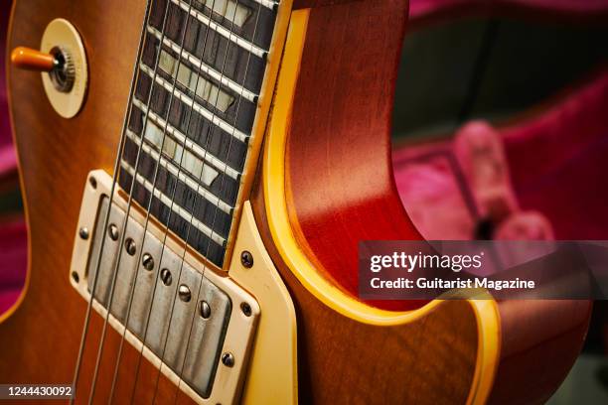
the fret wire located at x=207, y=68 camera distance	20.2 in.
